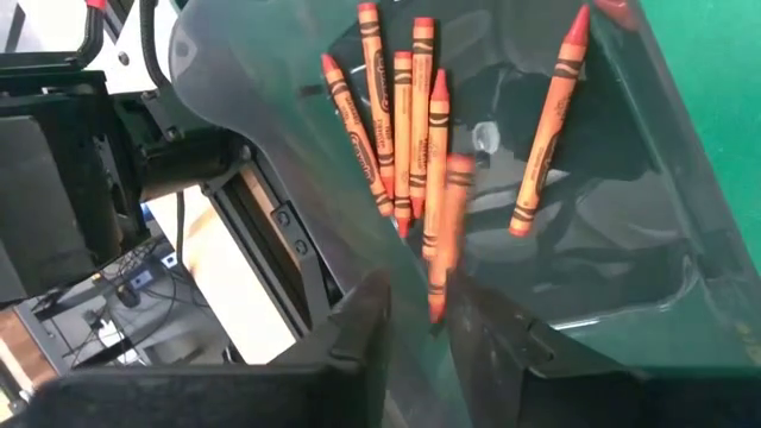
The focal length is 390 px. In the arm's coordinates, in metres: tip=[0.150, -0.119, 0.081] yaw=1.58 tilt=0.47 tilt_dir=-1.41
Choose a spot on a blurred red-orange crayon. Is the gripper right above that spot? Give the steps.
Blurred red-orange crayon: pixel (453, 220)
Where the gripper would land: (490, 190)
Error right in the picture ≈ -0.016 m
Error up in the picture ≈ -0.019 m
Picture right, in the arm's axes = (cos(yaw), sin(yaw)) = (cos(1.58), sin(1.58)) = (-0.009, 1.000)
Picture up, in the arm's axes = (-sin(yaw), cos(yaw)) = (-1.000, -0.009)
Move = error right × picture right + error up × picture up = -0.016 × (-0.009, 1.000) + (-0.019) × (-1.000, -0.009) = (0.019, -0.016) m
Goal = tip + move = (0.150, -0.119) + (0.019, -0.016) = (0.169, -0.135) m
Distance to move = √(0.019² + (-0.016)²) = 0.025 m
Lined up (within 0.02 m)? 0.025 ≥ 0.02, so no
